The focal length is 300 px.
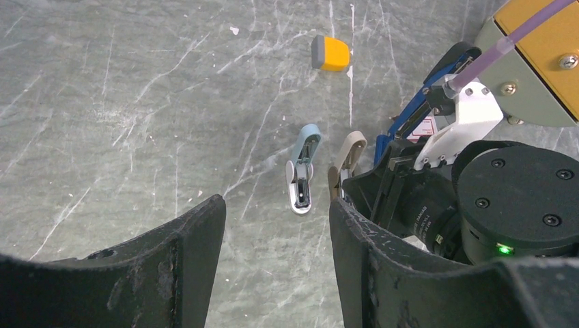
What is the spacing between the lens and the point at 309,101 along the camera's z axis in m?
0.411

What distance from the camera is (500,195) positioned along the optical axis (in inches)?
5.82

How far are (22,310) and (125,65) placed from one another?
1.185 feet

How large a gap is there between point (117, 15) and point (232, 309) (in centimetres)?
36.6

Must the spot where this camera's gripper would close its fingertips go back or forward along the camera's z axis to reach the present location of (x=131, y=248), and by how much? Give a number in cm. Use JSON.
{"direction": "back", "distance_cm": 6.9}

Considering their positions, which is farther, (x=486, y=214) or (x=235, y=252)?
(x=235, y=252)

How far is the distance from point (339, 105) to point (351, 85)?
4.3 cm

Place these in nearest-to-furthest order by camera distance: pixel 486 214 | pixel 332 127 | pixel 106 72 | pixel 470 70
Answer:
pixel 486 214, pixel 470 70, pixel 106 72, pixel 332 127

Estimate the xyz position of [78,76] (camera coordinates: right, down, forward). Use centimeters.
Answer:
(-23.0, -9.8, 31.9)

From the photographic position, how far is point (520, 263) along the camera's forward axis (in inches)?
1.32

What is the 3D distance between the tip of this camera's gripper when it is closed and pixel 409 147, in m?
0.149

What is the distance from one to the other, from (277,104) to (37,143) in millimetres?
266

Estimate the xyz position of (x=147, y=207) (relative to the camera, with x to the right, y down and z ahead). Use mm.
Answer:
(-153, 45, 316)

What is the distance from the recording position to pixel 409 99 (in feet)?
1.555

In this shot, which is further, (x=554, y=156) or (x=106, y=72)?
(x=106, y=72)

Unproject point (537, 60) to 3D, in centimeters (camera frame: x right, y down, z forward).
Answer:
(37.0, -15.7, 43.4)

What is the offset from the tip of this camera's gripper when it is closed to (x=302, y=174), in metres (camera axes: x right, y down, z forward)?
(0.023, -0.007, 0.215)

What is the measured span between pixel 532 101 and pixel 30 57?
68.6 cm

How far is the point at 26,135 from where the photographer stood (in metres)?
0.293

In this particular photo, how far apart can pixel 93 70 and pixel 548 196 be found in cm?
40.7

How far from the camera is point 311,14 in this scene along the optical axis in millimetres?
443

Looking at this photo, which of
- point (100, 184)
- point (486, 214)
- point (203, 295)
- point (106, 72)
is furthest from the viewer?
point (106, 72)

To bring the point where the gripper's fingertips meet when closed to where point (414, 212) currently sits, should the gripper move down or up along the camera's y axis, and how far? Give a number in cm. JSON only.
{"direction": "down", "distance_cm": 2.1}

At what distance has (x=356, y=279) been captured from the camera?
0.092 metres

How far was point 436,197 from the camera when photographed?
237mm

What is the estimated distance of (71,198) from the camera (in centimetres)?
29.5

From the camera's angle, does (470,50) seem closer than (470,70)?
No
